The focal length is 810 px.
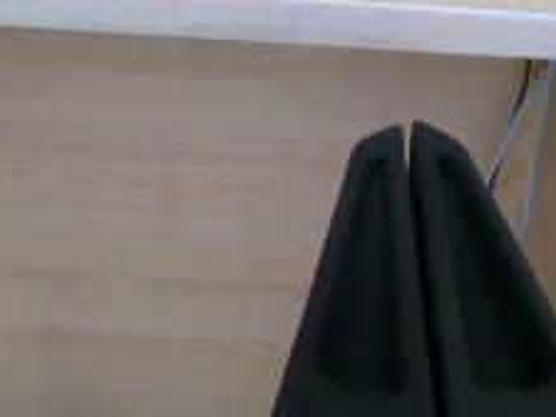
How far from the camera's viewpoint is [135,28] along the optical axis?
302 millimetres

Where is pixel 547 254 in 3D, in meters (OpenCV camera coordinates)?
(0.266, 0.047, 0.796)

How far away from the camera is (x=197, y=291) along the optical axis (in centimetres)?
104.0

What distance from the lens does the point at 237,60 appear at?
2.691ft

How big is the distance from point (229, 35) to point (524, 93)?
1.841 feet

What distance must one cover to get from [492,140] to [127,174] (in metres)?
0.407

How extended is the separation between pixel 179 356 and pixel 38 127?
0.392 meters

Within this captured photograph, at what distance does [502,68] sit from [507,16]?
53.3 cm

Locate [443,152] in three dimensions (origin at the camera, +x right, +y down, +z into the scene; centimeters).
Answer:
(2.1, -0.7, 10.4)

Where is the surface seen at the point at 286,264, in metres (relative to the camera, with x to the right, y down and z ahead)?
(0.006, 0.069, 0.998)

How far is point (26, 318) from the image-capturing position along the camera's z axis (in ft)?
3.581

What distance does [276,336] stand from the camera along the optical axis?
42.81 inches

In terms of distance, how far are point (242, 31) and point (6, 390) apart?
3.364 feet

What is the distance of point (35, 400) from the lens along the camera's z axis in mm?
1206

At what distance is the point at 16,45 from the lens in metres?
0.826

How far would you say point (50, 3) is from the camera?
29.6cm

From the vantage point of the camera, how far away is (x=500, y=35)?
0.293 m
